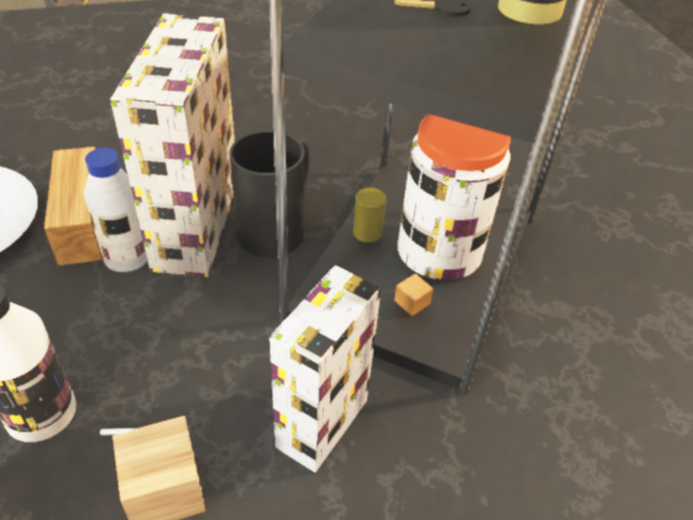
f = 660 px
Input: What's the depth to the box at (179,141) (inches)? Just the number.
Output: 22.3
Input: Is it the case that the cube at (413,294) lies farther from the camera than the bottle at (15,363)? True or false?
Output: True.
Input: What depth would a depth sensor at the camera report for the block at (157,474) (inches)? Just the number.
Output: 18.8
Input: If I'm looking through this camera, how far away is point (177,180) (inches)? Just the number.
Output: 23.6
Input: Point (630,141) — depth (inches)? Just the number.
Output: 35.4
